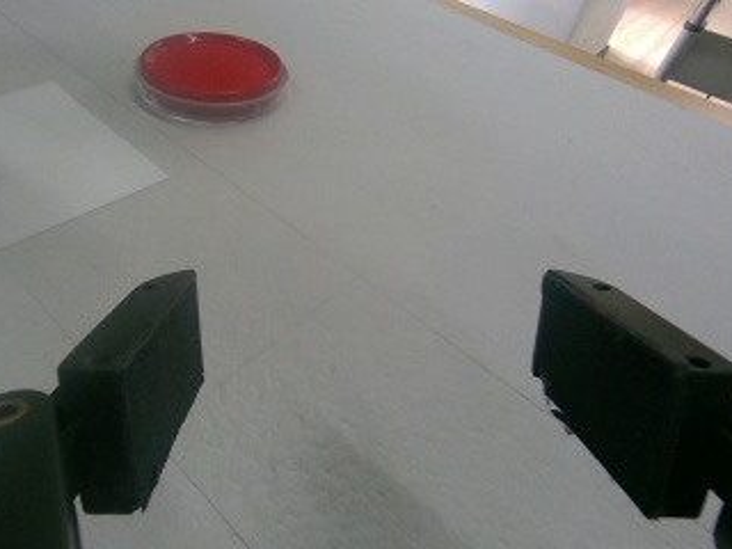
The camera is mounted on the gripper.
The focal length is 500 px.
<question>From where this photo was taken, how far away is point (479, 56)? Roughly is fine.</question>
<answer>36 centimeters, roughly.</answer>
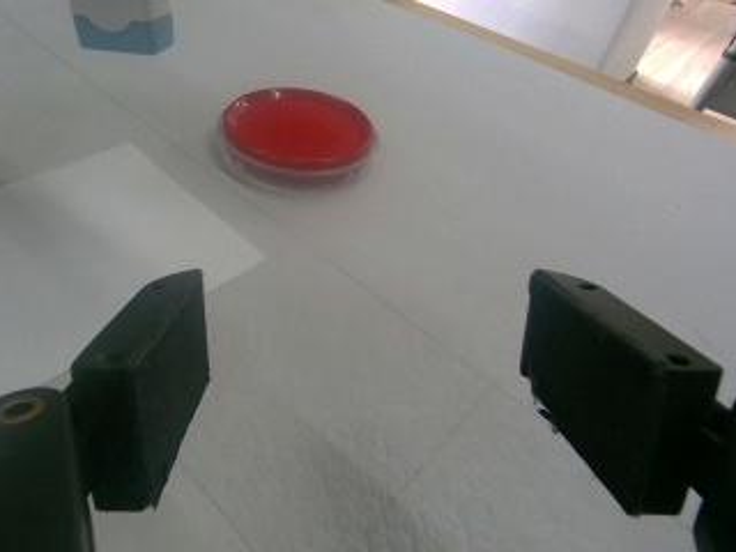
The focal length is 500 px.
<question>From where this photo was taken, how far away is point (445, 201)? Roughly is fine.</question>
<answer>25 centimeters, roughly.</answer>
